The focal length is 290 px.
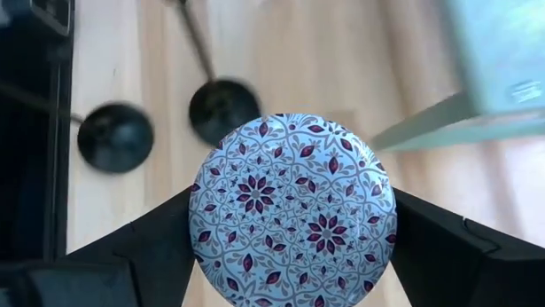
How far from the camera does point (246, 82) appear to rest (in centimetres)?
28.3

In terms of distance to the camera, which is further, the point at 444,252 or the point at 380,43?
the point at 380,43

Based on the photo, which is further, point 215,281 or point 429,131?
point 429,131

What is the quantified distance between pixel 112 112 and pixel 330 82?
0.686 feet

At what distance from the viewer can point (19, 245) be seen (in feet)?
0.834

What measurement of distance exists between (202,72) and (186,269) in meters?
0.234

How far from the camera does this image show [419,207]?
0.086 m

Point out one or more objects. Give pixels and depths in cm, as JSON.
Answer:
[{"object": "lilac patterned round holder", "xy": [293, 214], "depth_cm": 8.2}]

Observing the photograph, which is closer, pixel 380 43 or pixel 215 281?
pixel 215 281

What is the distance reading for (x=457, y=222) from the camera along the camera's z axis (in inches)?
2.98

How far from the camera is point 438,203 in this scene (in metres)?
0.263

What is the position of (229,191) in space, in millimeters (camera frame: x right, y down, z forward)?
(-12, 11, 84)

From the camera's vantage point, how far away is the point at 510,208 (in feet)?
0.864

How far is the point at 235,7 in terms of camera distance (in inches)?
11.76

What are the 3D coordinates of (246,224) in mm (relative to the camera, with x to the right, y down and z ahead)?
(-7, 20, 82)

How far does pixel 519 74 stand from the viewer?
13.9 centimetres

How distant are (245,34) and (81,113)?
18.1 cm

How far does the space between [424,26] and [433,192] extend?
17.0 centimetres
